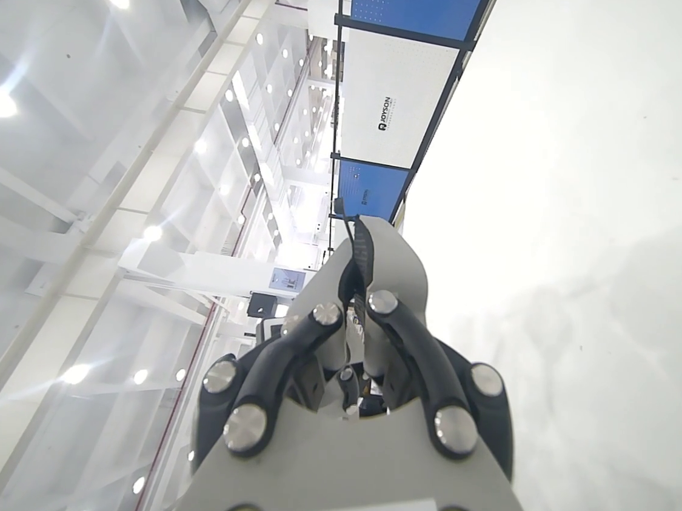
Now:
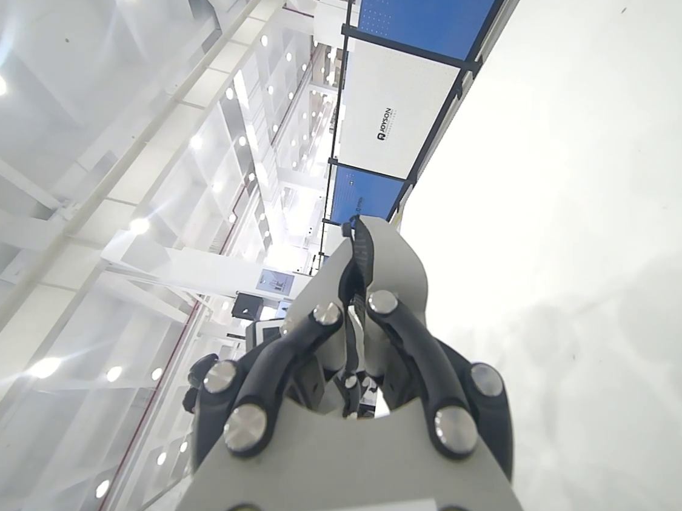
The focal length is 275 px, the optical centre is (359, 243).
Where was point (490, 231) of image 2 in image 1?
[489, 215]
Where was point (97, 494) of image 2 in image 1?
[135, 490]
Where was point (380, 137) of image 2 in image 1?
[381, 127]
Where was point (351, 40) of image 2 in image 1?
[345, 30]
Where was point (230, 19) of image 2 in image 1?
[224, 19]
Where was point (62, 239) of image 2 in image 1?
[81, 251]
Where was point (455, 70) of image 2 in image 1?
[454, 51]
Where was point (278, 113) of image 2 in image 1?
[278, 111]
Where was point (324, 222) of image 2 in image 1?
[331, 217]
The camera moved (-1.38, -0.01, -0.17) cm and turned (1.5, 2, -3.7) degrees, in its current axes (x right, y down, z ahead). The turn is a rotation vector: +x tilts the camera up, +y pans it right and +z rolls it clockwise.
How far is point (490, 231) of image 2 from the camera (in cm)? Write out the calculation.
Same point in image 1: (489, 215)
Lens distortion: small
With the camera's turn undone = (489, 215) rotated by (-1.5, -2, 3.7) degrees = (478, 231)
Disparity in x = 478 - 490 = -12 px
Pixels from centre = 478 - 359 = 119 px
Depth = (focal length × move right - pixels from centre × move ahead) / disparity = (275 × (-1.38) - 119 × (-0.17)) / (-12) = (-379.5 - (-20.23)) / (-12) = -359.27 / (-12) = 29.9 cm
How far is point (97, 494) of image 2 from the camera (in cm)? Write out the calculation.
Same point in image 1: (135, 490)
Lens distortion: too large to triangulate
Estimated depth ≈ 384.6 cm
